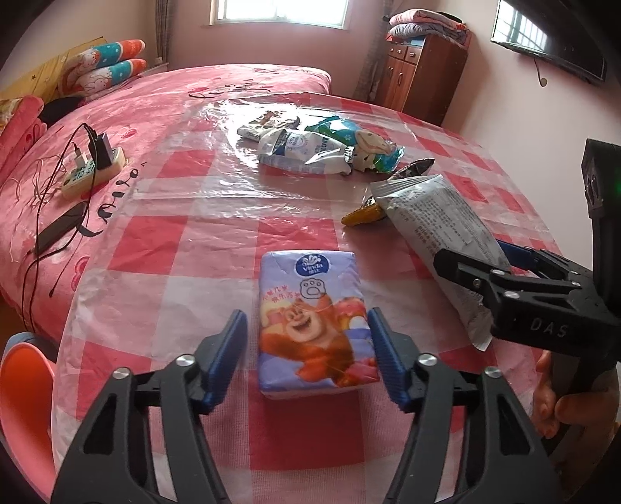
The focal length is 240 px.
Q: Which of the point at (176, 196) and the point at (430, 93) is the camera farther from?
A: point at (430, 93)
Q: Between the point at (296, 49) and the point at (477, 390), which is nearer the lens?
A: point at (477, 390)
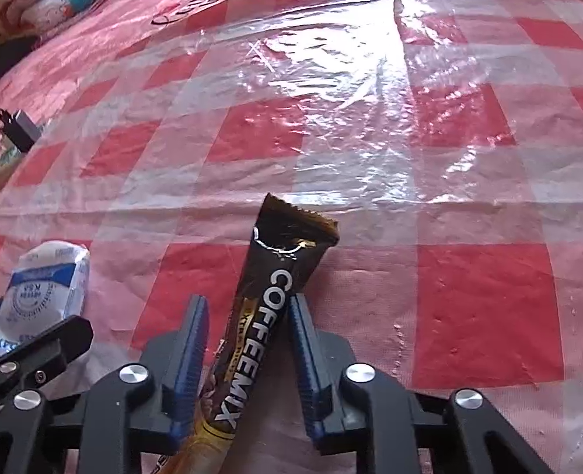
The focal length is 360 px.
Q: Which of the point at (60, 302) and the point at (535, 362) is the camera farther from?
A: point at (60, 302)
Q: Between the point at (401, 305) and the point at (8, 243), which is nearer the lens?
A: point at (401, 305)
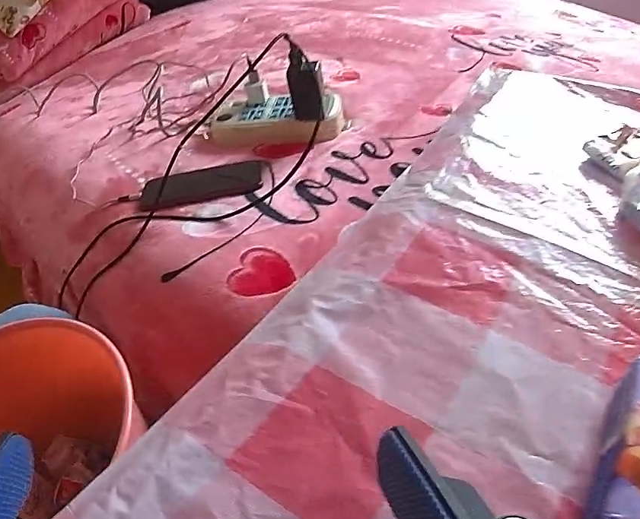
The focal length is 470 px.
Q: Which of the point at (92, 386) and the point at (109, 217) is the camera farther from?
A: point at (109, 217)
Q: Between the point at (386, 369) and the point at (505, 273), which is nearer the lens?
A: point at (386, 369)
